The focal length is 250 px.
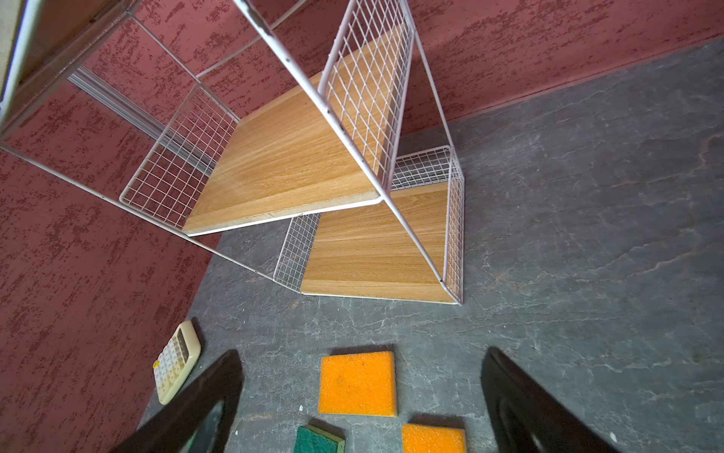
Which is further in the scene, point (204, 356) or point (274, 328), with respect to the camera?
point (204, 356)

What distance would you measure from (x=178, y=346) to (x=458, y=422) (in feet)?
2.043

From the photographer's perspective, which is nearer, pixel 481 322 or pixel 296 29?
pixel 481 322

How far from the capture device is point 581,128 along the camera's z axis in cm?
36.7

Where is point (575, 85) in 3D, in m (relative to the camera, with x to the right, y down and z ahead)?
(0.344, -0.199, 0.402)

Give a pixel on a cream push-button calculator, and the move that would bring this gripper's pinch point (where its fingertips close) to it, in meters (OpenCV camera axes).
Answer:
(176,361), offset (-0.410, 0.249, 0.483)

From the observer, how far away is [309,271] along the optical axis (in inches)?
19.70

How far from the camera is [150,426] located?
0.062 m

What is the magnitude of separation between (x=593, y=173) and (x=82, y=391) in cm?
103.0

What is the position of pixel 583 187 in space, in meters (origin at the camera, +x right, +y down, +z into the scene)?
(0.295, -0.040, 0.332)

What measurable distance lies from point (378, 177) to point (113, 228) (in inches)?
30.48

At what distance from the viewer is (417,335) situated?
14.06 inches

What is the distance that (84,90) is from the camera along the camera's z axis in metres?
0.610

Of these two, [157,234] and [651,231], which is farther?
[157,234]

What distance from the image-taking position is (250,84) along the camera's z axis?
54.6cm

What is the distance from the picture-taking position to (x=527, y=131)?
411mm

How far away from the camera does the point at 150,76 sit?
22.85 inches

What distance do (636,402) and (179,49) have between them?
820mm
